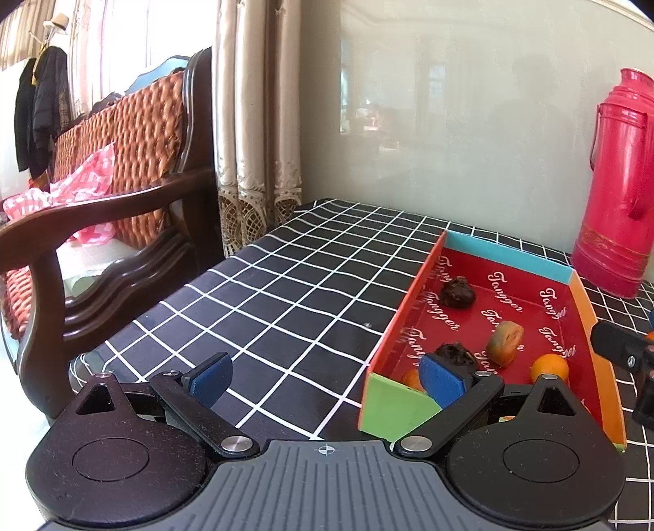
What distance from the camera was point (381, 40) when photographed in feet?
1.470

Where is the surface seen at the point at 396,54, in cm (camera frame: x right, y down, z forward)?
(13.4, -43.3, 45.2)

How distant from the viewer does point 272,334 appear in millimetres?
259

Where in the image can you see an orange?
[550,367]

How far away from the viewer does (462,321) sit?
27.1 cm

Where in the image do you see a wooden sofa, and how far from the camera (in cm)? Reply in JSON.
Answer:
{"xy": [112, 199], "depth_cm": 42.8}

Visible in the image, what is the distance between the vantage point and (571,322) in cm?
23.1

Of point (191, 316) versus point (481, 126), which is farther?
point (481, 126)

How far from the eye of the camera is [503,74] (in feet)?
1.232

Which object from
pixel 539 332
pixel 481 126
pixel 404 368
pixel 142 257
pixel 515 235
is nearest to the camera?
pixel 404 368

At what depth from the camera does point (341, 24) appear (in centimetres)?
46.2

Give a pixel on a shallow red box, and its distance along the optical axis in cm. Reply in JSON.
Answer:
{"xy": [527, 296], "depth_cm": 29.6}

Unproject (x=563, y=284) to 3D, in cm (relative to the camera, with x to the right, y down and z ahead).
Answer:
(26.4, 0.2, 26.5)

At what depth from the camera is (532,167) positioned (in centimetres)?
42.6

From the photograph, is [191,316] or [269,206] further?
[269,206]

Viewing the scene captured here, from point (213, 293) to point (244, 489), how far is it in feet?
0.933

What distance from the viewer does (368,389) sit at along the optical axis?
0.152 meters

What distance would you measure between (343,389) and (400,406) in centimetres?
6.8

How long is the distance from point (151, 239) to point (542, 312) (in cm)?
80.5

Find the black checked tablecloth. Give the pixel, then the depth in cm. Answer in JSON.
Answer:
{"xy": [286, 282], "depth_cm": 33.2}

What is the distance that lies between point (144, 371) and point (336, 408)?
0.510 feet
